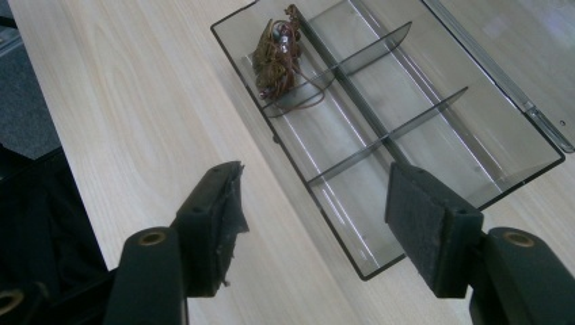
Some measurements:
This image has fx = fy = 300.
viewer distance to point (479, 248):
0.07 m.
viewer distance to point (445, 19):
0.22 m.
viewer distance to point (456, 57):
0.22 m.
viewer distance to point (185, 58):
0.24 m.
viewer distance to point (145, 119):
0.24 m.
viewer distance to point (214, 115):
0.23 m.
